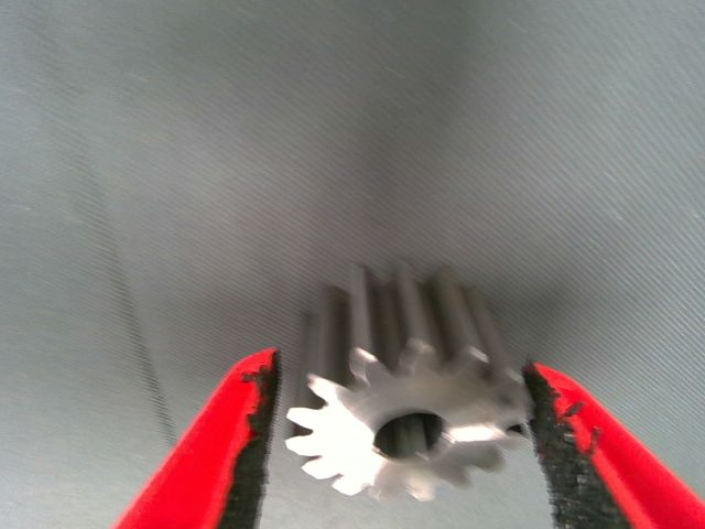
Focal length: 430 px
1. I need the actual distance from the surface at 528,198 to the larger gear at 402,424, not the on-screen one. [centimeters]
approximately 5.4 cm
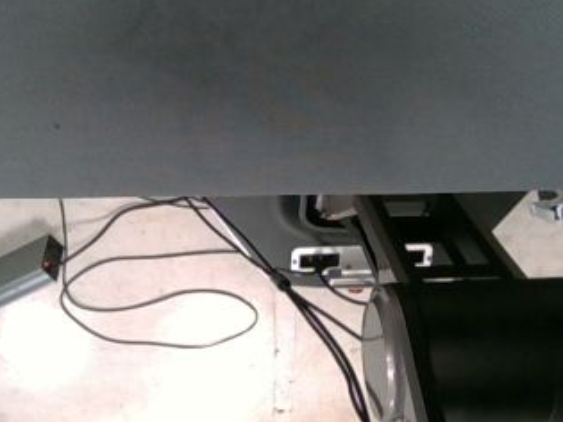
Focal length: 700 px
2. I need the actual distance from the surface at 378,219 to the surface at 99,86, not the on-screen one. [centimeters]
approximately 57.6 cm
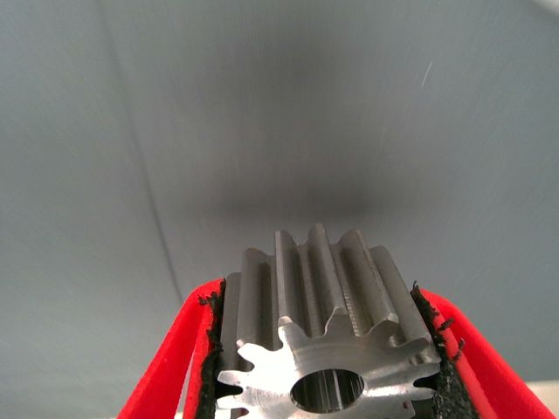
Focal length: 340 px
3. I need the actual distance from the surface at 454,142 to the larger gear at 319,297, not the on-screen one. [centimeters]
approximately 13.1 cm
